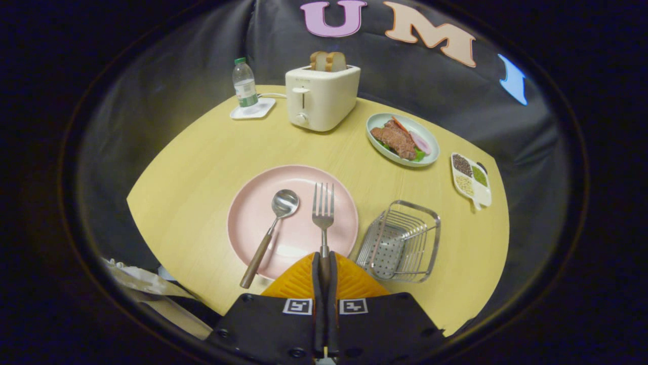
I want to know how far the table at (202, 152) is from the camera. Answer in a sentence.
It's about 35.7 cm away.
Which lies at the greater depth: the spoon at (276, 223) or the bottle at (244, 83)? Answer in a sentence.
The bottle is further away.
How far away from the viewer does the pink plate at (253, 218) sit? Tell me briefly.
26.2 cm from the camera.
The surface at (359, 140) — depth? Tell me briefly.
Roughly 38.4 cm.
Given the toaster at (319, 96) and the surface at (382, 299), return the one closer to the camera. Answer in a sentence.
The surface at (382, 299) is the nearer one.
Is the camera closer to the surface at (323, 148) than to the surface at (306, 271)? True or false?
false
